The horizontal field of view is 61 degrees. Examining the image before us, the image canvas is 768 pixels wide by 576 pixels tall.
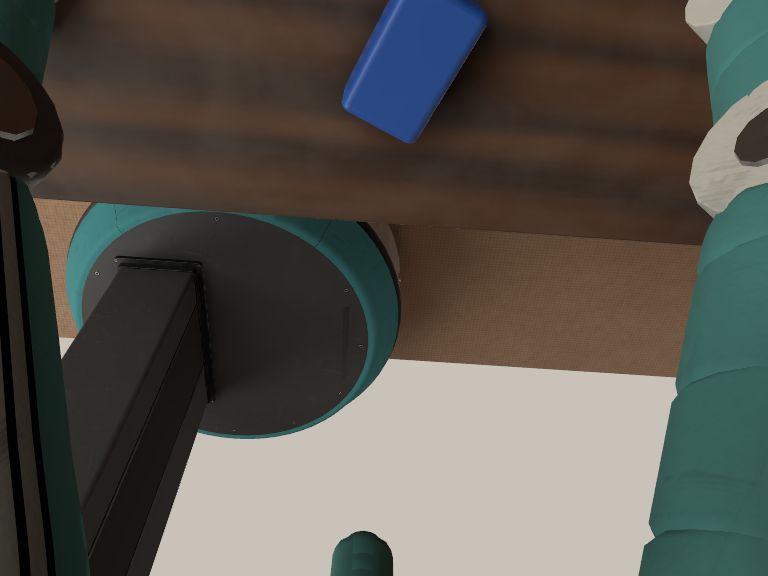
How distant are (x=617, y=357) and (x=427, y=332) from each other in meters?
0.446

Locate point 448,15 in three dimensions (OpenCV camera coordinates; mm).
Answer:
(29, -123, 292)

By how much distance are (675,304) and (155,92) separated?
1.306m

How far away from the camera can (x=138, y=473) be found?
2.745 ft

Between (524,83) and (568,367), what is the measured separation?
49.52 inches

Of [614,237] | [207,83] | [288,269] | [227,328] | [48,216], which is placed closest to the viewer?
[207,83]

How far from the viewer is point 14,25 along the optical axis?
6.7 centimetres

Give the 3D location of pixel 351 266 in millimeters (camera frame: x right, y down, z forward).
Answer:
(-53, -35, 1061)

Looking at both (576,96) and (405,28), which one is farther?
(576,96)

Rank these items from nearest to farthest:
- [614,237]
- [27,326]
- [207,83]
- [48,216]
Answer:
[27,326], [207,83], [614,237], [48,216]

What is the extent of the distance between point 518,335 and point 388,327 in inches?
16.27

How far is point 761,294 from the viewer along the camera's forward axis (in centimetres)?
5.1

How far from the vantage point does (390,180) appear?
37.1 cm

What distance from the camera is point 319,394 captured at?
1212 mm

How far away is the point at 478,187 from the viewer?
0.373 meters

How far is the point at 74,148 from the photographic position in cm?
36.3

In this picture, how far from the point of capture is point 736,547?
42 mm

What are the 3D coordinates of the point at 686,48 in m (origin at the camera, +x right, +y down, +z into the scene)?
(0.153, -0.121, 0.327)

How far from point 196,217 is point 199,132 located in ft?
2.208

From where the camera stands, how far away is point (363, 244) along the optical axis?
3.553 ft

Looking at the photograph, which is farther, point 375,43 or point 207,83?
point 207,83

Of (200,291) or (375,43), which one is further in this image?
(200,291)

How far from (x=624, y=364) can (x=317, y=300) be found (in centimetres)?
80.3
